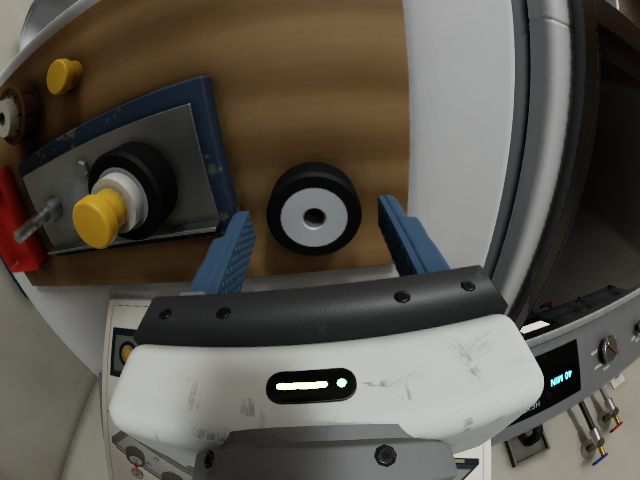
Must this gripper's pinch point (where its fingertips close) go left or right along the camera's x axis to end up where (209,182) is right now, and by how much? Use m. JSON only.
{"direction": "left", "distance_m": 0.068}

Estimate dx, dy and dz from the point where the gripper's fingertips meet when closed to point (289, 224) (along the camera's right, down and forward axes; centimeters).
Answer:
(-1.5, 0.4, 0.0)

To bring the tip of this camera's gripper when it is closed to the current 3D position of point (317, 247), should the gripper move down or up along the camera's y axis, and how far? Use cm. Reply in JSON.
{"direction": "down", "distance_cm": 1.9}

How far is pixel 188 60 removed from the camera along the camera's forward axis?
133mm

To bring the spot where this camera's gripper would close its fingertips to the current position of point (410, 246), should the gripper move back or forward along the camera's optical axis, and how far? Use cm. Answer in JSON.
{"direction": "back", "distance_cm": 5.2}

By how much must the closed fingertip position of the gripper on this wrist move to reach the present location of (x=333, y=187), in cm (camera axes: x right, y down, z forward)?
(1.1, -1.6, -1.3)

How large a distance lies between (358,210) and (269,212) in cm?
5.3

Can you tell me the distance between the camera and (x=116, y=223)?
10.7 centimetres

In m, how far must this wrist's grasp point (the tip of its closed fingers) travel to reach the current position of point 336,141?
0.053

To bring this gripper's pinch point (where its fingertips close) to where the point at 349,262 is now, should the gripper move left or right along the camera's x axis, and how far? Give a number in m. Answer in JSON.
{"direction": "right", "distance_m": 0.028}

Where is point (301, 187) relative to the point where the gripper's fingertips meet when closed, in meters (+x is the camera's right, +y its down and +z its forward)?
(-0.007, -0.016, -0.013)

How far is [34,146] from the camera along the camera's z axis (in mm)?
143

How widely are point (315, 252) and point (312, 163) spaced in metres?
0.057

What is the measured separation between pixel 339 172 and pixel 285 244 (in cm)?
5.6

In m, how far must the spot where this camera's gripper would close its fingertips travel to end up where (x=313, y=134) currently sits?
0.054

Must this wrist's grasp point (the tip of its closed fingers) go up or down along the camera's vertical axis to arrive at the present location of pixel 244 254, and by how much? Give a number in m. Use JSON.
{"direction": "down", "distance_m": 0.022}

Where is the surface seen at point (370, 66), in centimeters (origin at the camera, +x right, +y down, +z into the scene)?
(3.1, -10.7, 14.2)

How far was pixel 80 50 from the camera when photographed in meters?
0.110

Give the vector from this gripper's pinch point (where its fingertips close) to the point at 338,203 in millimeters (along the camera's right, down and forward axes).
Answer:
(14, -7, -7)

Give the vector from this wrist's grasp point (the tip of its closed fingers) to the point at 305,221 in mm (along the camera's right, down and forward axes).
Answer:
(-6, 2, 3)
